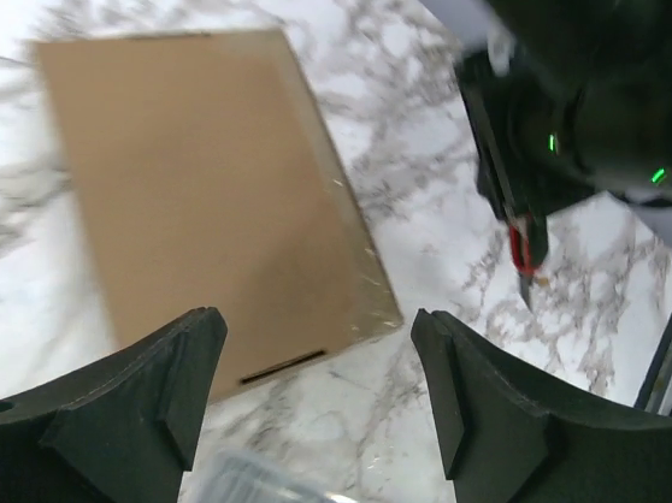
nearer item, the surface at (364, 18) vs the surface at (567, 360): surface at (567, 360)
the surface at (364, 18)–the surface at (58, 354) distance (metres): 0.441
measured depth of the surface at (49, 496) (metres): 0.066
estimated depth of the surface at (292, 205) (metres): 0.337
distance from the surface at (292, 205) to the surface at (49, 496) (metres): 0.280
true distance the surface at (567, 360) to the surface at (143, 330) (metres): 0.383
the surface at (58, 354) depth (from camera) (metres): 0.311
